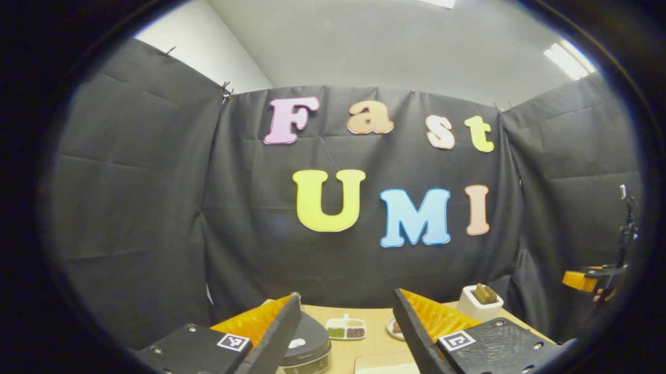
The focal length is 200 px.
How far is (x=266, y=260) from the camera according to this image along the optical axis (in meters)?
0.93

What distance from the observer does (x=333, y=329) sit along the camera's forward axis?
589 mm

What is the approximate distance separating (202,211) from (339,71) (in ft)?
7.47

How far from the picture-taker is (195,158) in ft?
3.11

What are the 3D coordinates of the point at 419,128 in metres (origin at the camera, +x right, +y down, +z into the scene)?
(0.474, -0.383, 0.987)

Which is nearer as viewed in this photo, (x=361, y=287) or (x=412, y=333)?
(x=412, y=333)

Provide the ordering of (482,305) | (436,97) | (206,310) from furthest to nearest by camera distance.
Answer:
(436,97)
(206,310)
(482,305)

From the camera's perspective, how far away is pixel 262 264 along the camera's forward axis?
0.92 meters

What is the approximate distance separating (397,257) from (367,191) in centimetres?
40.2

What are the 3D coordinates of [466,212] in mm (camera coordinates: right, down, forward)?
(711, 143, 879)

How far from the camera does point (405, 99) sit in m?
1.03

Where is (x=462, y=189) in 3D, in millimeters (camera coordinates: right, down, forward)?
(694, 3, 904)

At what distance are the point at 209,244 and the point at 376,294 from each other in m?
0.97

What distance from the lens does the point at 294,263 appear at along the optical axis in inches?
35.93

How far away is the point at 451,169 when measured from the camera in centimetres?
92.9

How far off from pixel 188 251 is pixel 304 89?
125.2 centimetres

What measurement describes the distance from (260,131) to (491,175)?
4.569ft

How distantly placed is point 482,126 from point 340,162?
0.97 metres

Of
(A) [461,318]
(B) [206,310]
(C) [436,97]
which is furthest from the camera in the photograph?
(C) [436,97]

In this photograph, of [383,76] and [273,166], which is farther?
[383,76]

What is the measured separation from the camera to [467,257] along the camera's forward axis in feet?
2.73

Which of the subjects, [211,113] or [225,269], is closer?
[225,269]

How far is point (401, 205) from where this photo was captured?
920 millimetres
